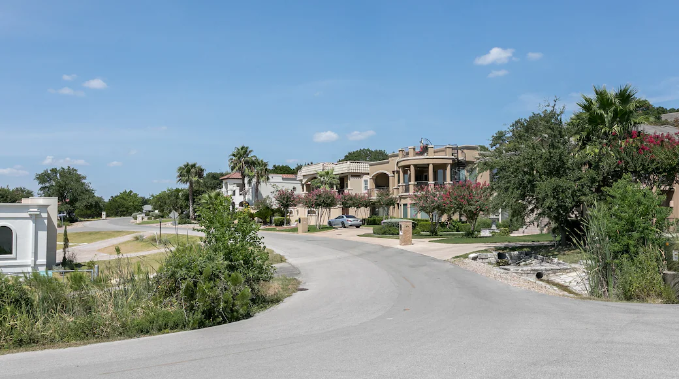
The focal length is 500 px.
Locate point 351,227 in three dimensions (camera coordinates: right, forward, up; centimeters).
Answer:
(122, 5069, -387)

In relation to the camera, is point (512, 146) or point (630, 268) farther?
point (512, 146)

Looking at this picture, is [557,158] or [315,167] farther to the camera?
[315,167]

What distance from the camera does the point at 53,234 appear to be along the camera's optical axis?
27.9m

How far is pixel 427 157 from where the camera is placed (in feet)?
159

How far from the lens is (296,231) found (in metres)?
50.2

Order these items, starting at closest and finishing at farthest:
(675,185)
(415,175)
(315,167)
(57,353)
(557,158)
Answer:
(57,353) < (557,158) < (675,185) < (415,175) < (315,167)

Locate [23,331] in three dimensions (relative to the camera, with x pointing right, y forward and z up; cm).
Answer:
(-627, 991, -281)

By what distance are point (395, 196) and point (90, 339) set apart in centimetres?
4268

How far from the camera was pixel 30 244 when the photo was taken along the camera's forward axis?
2423cm

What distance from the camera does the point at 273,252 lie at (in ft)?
94.6

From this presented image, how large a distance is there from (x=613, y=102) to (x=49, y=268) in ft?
96.1

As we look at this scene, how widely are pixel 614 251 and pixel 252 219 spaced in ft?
36.5

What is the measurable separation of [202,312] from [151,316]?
1109mm

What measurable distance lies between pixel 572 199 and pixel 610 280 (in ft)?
22.3

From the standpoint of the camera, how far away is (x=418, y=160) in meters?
48.8

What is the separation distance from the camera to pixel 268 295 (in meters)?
14.9

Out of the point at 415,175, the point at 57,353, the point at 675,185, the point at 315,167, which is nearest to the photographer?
the point at 57,353

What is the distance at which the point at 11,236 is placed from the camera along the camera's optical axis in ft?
80.5

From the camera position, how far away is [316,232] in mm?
46219

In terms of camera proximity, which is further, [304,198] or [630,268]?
[304,198]

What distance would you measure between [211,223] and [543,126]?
16.5 m

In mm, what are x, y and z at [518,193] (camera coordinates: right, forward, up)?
(8233, 22969, -195)
